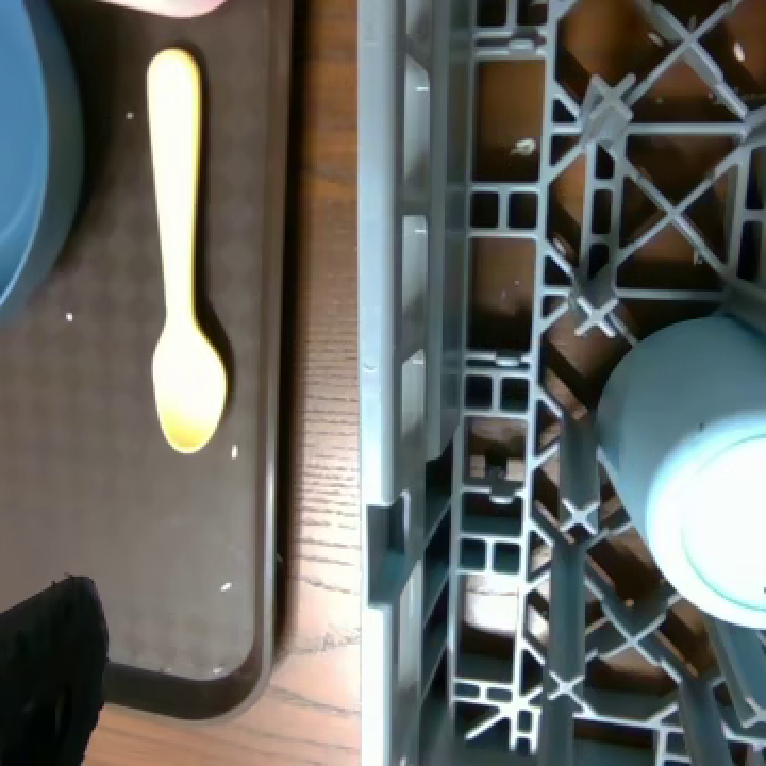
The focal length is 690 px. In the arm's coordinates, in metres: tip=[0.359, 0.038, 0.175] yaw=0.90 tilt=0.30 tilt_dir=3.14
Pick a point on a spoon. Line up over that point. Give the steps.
Spoon: at (186, 364)
Going straight down, the gripper lands at: (510, 385)
Gap right in the image ≈ -0.136 m
Gap up in the image ≈ 0.002 m
Image right, in the arm's axes = (cos(yaw), sin(yaw)) = (cos(0.90), sin(0.90)) = (0.622, 0.783)
Image up, in the arm's axes = (-sin(yaw), cos(yaw)) = (-0.783, 0.622)
Move = gap right · image right + gap up · image up = -0.136 · (0.622, 0.783) + 0.002 · (-0.783, 0.622) = (-0.086, -0.105) m
Goal = tip + move = (0.359, 0.038) + (-0.086, -0.105) = (0.273, -0.067) m
Distance to move = √((-0.086)² + (-0.105)²) = 0.136 m
Already lined up (within 0.02 m)? 0.136 ≥ 0.02, so no
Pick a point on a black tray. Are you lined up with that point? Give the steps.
Black tray: at (50, 492)
Going straight down, the gripper lands at: (510, 385)
Gap right in the image ≈ -0.217 m
Gap up in the image ≈ -0.064 m
Image right, in the arm's axes = (cos(yaw), sin(yaw)) = (cos(0.90), sin(0.90)) = (0.622, 0.783)
Image up, in the arm's axes = (-sin(yaw), cos(yaw)) = (-0.783, 0.622)
Move = gap right · image right + gap up · image up = -0.217 · (0.622, 0.783) + (-0.064) · (-0.783, 0.622) = (-0.085, -0.210) m
Goal = tip + move = (0.359, 0.038) + (-0.085, -0.210) = (0.274, -0.172) m
Distance to move = √((-0.085)² + (-0.210)²) = 0.227 m
Lined up (within 0.02 m)? 0.227 ≥ 0.02, so no
